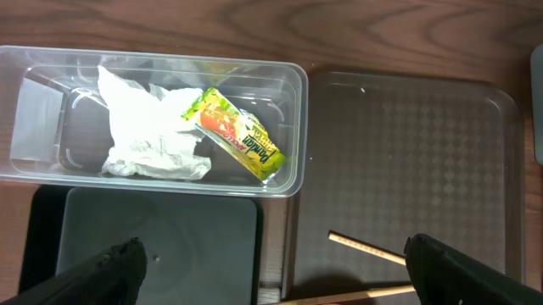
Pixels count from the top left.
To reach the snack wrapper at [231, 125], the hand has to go left.
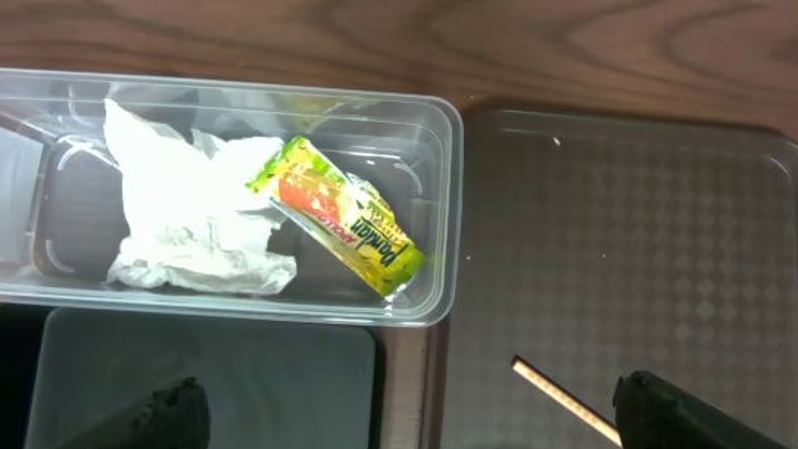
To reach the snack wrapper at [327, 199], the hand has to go left.
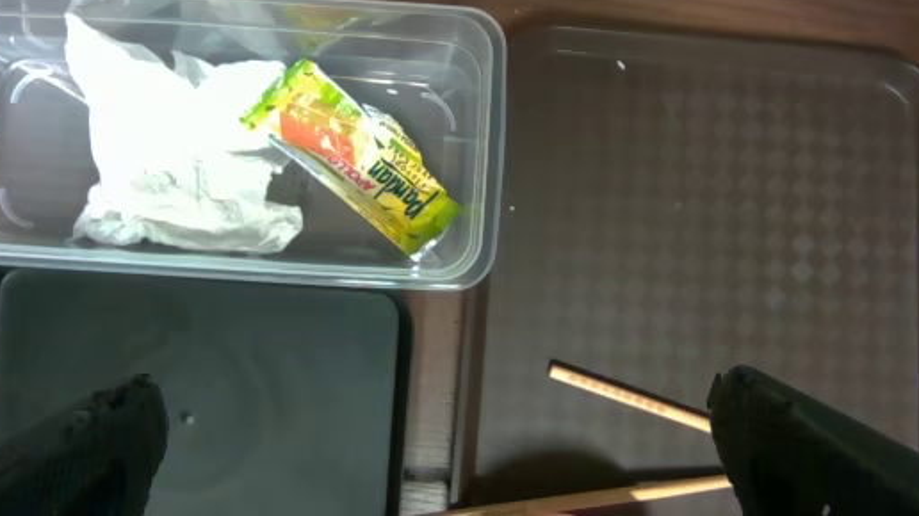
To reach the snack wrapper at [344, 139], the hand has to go left.
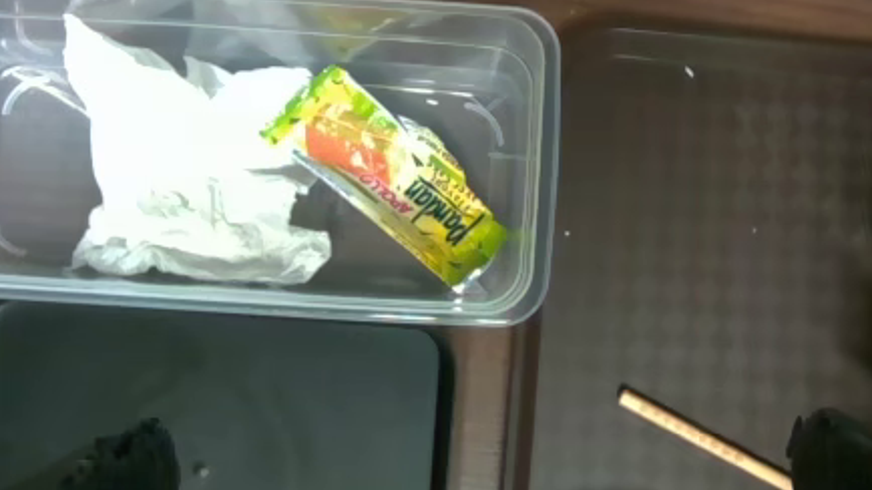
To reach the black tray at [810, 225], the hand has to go right.
